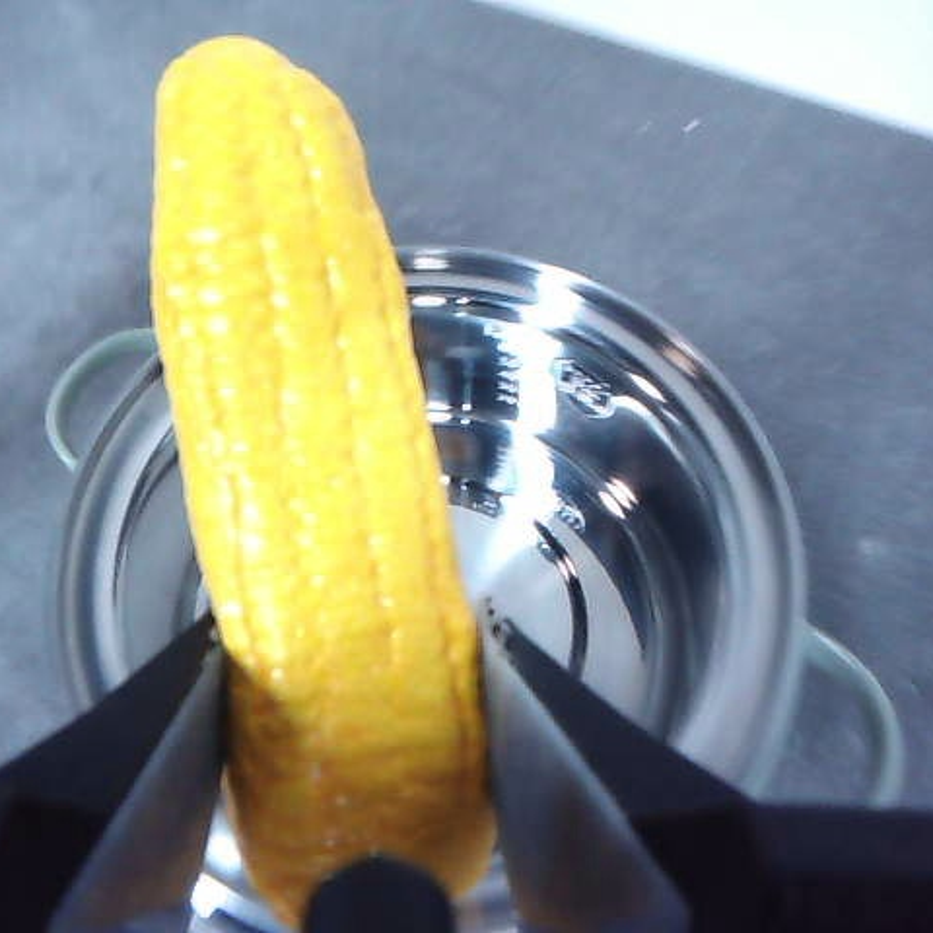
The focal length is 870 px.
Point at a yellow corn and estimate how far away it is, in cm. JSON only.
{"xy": [280, 306], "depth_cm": 11.4}
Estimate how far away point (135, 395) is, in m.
0.318
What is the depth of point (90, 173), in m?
0.565
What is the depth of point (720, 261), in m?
0.483
